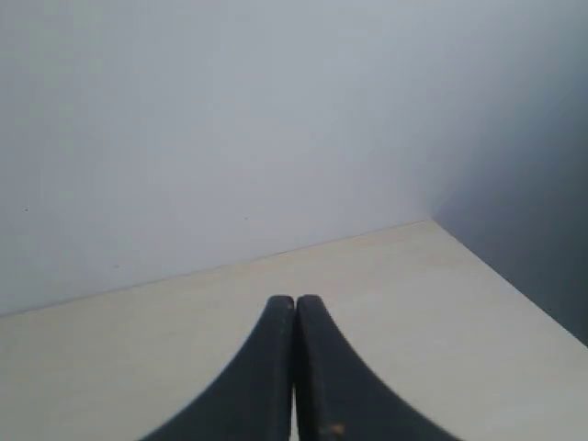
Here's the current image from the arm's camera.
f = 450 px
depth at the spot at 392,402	72 millimetres
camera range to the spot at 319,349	88 millimetres
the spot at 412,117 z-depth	662 millimetres
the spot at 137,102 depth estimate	555 millimetres
